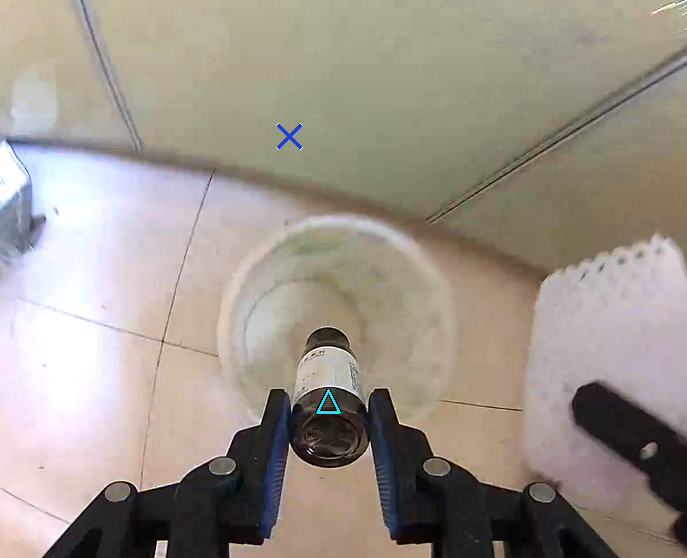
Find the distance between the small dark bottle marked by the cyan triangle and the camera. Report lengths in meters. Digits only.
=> 0.105
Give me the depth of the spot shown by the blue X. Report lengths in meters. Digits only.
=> 0.368
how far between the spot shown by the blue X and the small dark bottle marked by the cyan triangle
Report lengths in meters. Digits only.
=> 0.334
